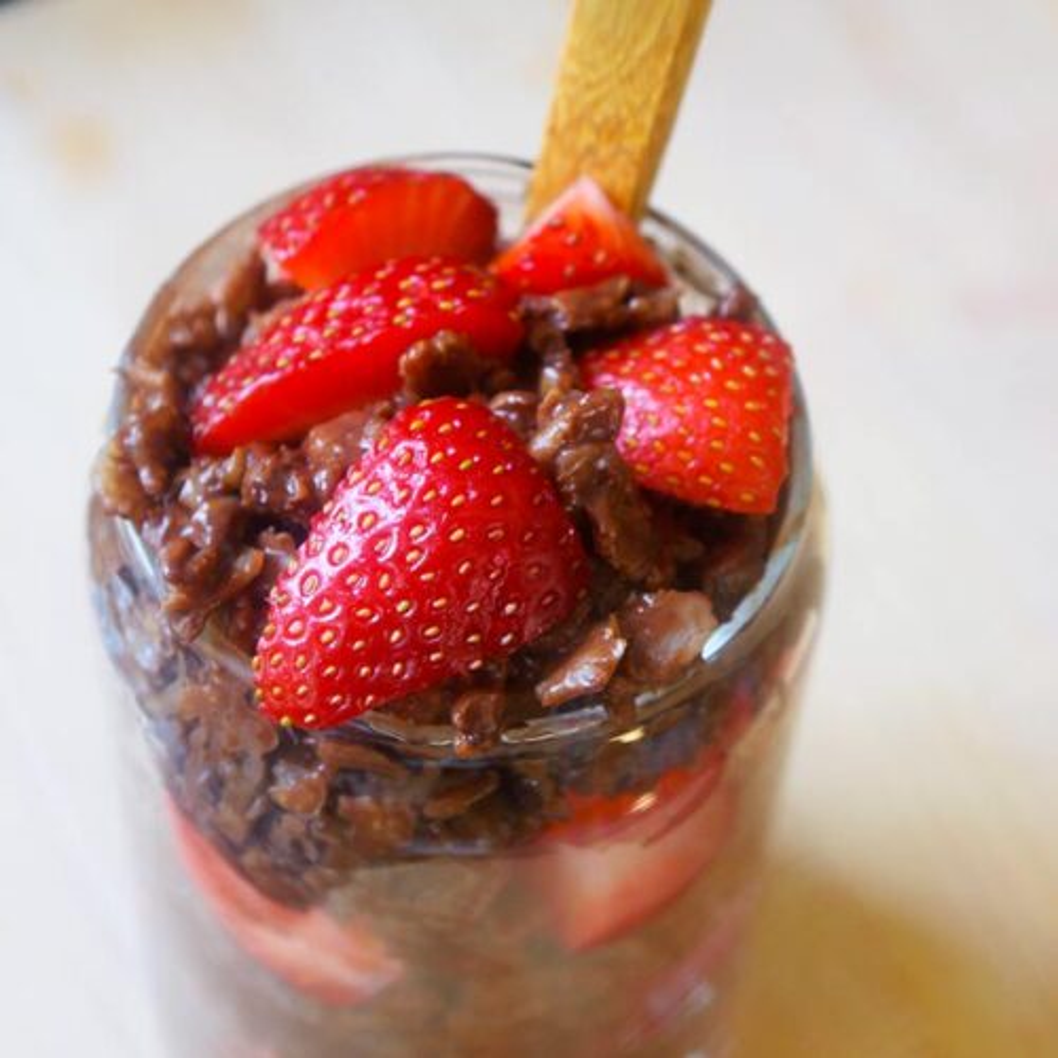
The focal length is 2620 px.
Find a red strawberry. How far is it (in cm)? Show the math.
Location: (420, 568)
Edge pixels: (267, 712), (534, 462)
Size in pixels = √((534 - 267)² + (712 - 462)²) = 366 px
Actual size ≈ 3.5 cm
Distance from the camera = focal length · actual size / size in pixels = 2620 · 3.5 / 366 = 25.1 cm
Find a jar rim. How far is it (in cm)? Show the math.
Location: (720, 635)
Edge pixels: (530, 166), (530, 750)
Size in pixels = 750 - 166 = 584 px
Actual size ≈ 5.8 cm
Distance from the camera = focal length · actual size / size in pixels = 2620 · 5.8 / 584 = 26.0 cm
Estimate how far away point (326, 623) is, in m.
0.246
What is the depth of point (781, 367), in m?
0.275
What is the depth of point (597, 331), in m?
0.277
